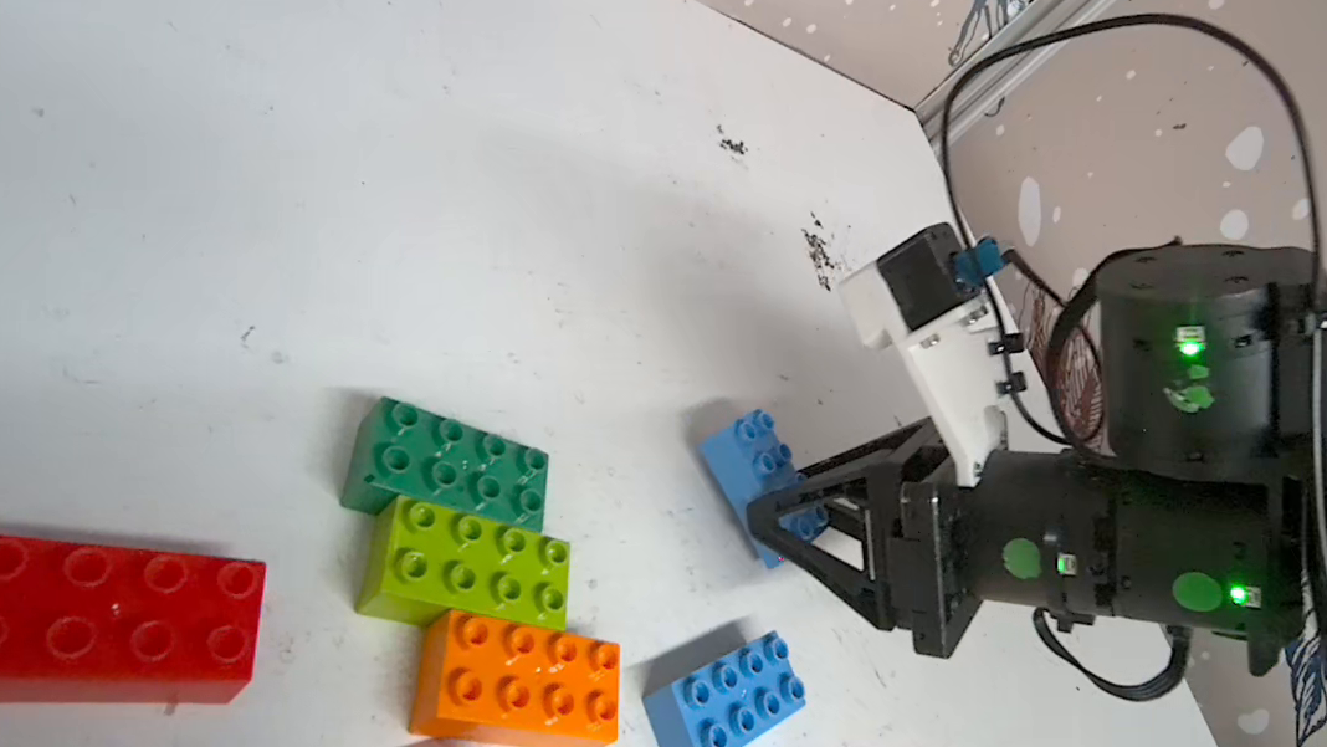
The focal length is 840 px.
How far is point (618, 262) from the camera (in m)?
0.43
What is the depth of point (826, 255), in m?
0.60
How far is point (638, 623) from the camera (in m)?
0.34
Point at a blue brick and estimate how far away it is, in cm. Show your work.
Position in the image: (707, 712)
Endpoints: (657, 741), (794, 674)
Apparent size = sqrt((794 - 657)^2 + (741 - 674)^2) = 153 px
Real size ≈ 6.4 cm
Depth = focal length * real size / apparent size = 840 * 6.4 / 153 = 35.1 cm
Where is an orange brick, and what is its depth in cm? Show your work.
Position in the image: (516, 686)
Endpoints: (420, 670), (618, 695)
Apparent size = sqrt((618 - 420)^2 + (695 - 670)^2) = 200 px
Real size ≈ 6.4 cm
Depth = focal length * real size / apparent size = 840 * 6.4 / 200 = 26.9 cm
